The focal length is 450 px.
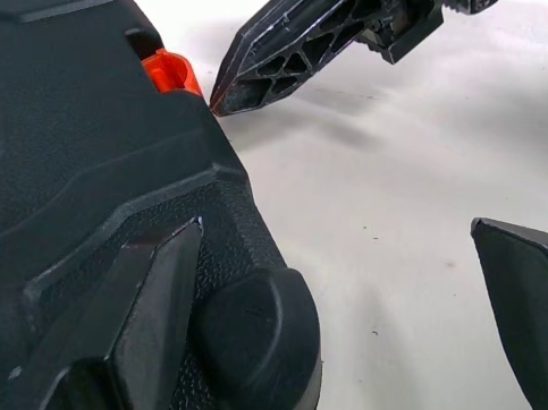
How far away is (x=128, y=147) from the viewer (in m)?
0.125

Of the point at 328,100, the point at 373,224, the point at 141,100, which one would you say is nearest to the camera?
the point at 141,100

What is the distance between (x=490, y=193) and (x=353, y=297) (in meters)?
0.080

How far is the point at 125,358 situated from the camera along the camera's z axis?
0.207 feet

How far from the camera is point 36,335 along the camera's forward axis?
9.2cm

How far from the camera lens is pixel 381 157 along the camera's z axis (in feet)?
0.634

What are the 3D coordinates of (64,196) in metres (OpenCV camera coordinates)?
(-0.052, -0.002, 0.114)

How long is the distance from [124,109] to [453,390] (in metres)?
0.131

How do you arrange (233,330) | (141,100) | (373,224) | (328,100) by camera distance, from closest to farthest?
1. (233,330)
2. (141,100)
3. (373,224)
4. (328,100)

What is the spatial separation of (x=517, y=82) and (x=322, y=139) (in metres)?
0.121

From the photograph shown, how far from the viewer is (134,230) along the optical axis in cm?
10.9

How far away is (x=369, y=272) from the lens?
0.160m

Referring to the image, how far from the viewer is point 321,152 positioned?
19.3 centimetres

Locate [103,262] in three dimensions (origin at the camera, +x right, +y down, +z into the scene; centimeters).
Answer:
(-3.8, 1.3, 10.3)

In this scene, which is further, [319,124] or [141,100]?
[319,124]

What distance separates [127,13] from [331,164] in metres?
0.097

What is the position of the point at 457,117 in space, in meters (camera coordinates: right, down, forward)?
(0.089, -0.043, 0.213)

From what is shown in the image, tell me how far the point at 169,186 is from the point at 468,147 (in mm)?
144

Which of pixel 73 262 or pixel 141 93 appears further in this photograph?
pixel 141 93

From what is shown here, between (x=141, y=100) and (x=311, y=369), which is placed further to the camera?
(x=141, y=100)

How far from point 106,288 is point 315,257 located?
0.101 meters

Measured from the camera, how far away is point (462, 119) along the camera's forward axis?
212 mm

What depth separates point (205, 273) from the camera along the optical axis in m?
0.104
